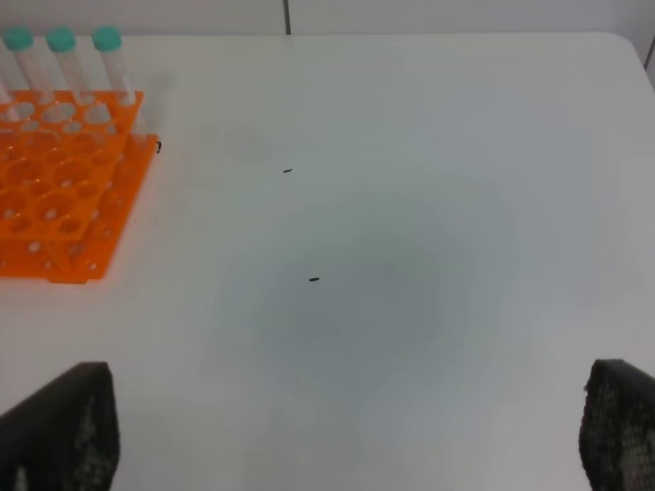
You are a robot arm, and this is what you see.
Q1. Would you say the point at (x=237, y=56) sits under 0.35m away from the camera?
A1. no

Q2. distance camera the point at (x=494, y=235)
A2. That's 49.1cm.

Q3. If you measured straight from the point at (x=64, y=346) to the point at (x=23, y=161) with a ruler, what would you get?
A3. My estimate is 15.2cm.

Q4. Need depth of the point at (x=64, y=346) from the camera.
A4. Roughly 44.4cm.

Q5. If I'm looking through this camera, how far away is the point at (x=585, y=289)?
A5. Somewhere near 45.1cm.

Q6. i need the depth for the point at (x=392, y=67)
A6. The point at (x=392, y=67) sits about 65.7cm away.

